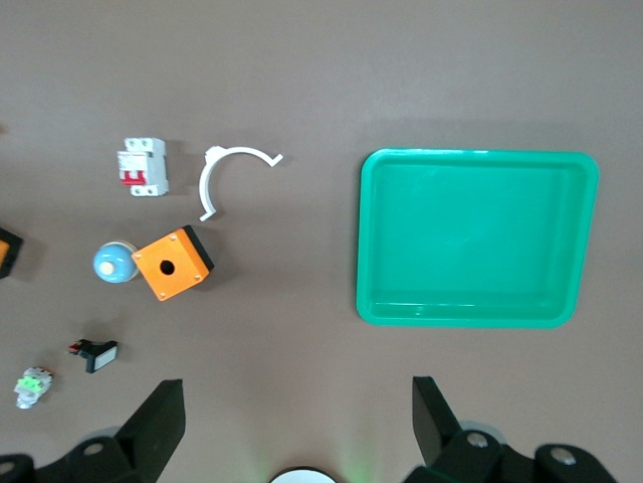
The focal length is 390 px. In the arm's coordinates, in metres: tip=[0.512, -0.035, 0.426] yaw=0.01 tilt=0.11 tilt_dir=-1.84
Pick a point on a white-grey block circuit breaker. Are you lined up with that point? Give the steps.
White-grey block circuit breaker: at (142, 161)
Where the gripper would land: (322, 220)
Offset right in the image ≈ -0.233 m
Offset up in the image ≈ 0.090 m
Image right, in the arm's axes = (cos(yaw), sin(yaw)) = (cos(0.01), sin(0.01)) = (1.000, 0.010)
Image up, in the arm's axes = (-sin(yaw), cos(yaw)) = (-0.010, 1.000)
Move = offset right * image right + offset up * image up = -0.233 * (1.000, 0.010) + 0.090 * (-0.010, 1.000) = (-0.234, 0.088) m
Goal = tip + move = (0.512, -0.035) + (-0.234, 0.088) = (0.278, 0.053) m
Length of the move = sqrt((-0.234)^2 + 0.088^2) = 0.250 m
Lined up (within 0.02 m)? 0.250 >= 0.02, so no
